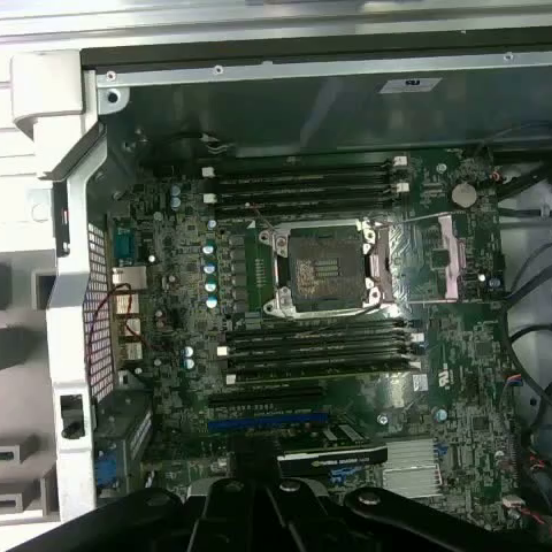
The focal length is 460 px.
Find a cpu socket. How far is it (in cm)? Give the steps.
Position in the image: (330, 263)
Endpoints: (274, 271), (387, 264)
Apparent size = sqrt((387 - 274)^2 + (271 - 264)^2) = 113 px
Actual size: about 8.8 cm
Depth = focal length * actual size / apparent size = 460 * 8.8 / 113 = 35.8 cm
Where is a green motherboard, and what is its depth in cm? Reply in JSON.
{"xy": [309, 299], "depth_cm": 35.5}
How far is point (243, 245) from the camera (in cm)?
35.5
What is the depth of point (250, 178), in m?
0.359
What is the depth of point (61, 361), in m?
0.203
